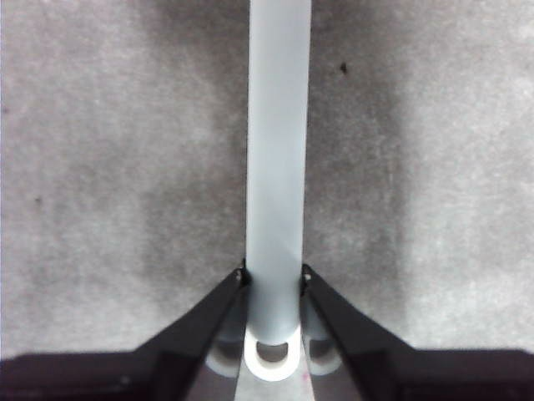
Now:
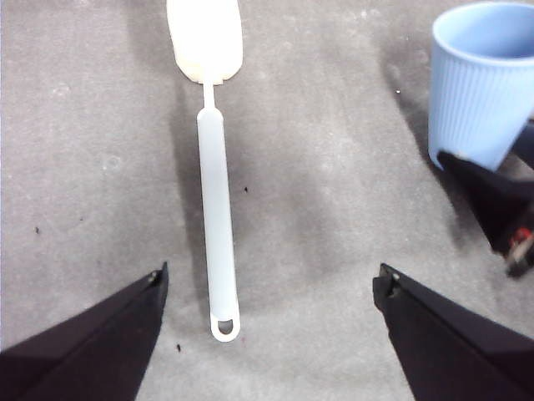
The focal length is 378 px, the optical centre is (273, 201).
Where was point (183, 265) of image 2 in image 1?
[202, 223]
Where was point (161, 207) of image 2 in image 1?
[161, 98]
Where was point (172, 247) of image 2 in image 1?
[181, 187]
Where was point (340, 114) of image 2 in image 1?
out of view
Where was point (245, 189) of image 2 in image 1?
[342, 67]
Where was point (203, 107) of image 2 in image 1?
out of view
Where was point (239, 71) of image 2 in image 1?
out of view
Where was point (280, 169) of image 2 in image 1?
[426, 27]
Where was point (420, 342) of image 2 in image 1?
on the gripper
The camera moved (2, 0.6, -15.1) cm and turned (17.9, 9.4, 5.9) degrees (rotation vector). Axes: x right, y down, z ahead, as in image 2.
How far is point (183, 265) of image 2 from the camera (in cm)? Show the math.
Same point in image 1: (202, 223)
Lens distortion: small
Without the rotation = (202, 223) rotated by (-17.9, -9.4, -5.9) degrees = (136, 364)
Disparity in y = 364 − 265 = 99 px
Pixels from centre = 364 − 201 = 163 px
Depth = (focal length × move down − pixels from centre × move ahead) / disparity = (378 × 0.6 − 163 × (-15.1)) / 99 = (226.8 − (-2461.3)) / 99 = 2688.1 / 99 = 27.2 cm
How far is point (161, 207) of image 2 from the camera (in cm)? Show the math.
Same point in image 1: (161, 98)
Lens distortion: small
Without the rotation = (161, 98) rotated by (-17.9, -9.4, -5.9) degrees = (89, 232)
Disparity in x = 89 − 161 = -72 px
Pixels from centre = 89 − 273 = -184 px
Depth = (focal length × move right − pixels from centre × move ahead) / disparity = (378 × 2 − (-184) × (-15.1)) / (-72) = (756 − 2778.4) / (-72) = -2022.4 / (-72) = 28.1 cm
